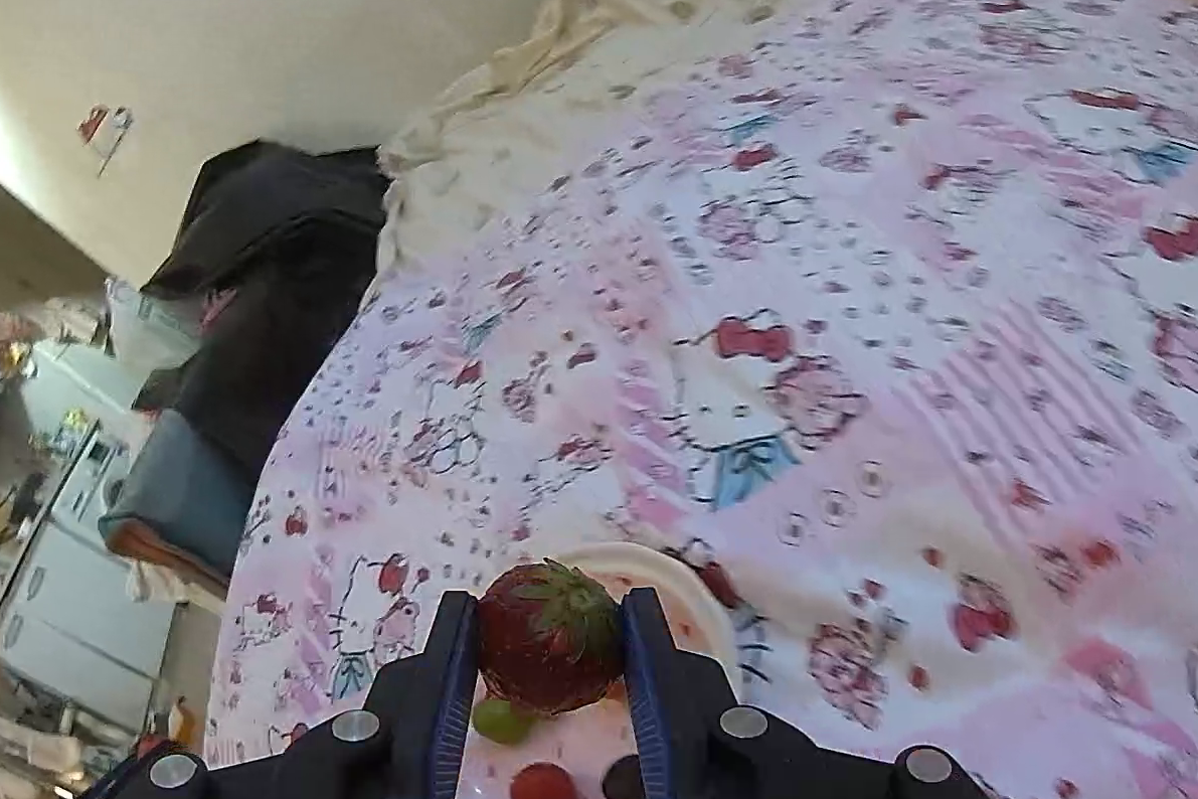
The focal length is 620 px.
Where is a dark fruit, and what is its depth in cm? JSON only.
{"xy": [549, 628], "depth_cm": 11.5}
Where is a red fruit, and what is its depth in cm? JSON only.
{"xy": [543, 792], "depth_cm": 26.8}
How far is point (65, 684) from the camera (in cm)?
176.3
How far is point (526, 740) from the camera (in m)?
0.325
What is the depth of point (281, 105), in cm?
128.7
